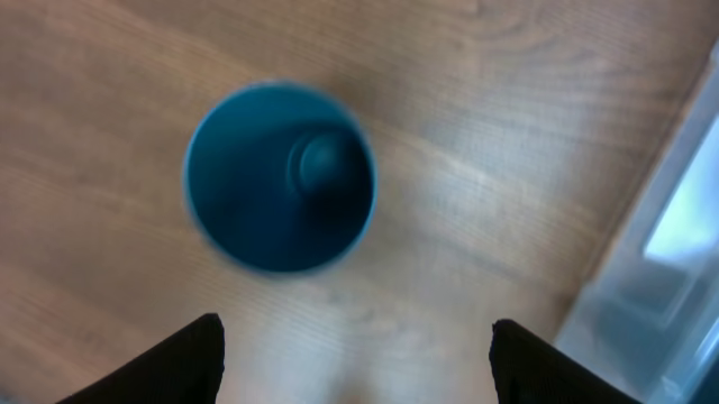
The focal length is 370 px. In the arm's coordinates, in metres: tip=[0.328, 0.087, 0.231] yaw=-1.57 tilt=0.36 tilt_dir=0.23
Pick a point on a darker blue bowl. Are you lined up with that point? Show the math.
Darker blue bowl: pixel (281, 174)
Going straight down, the gripper lands at: (381, 212)
Error right in the image: about -0.081 m
Error up in the image: about 0.034 m
Image right, in the arm's axes = (cos(yaw), sin(yaw)) = (cos(-1.57), sin(-1.57)) = (0.001, -1.000)
Image up, in the arm's axes = (-sin(yaw), cos(yaw)) = (1.000, 0.001)
Move = error right * image right + error up * image up = -0.081 * (0.001, -1.000) + 0.034 * (1.000, 0.001) = (0.034, 0.081) m
New position = tip + move = (0.328, 0.087) + (0.034, 0.081) = (0.362, 0.168) m
Distance to move = sqrt(0.034^2 + 0.081^2) = 0.088 m
Lined up (within 0.02 m)? 0.088 >= 0.02, so no
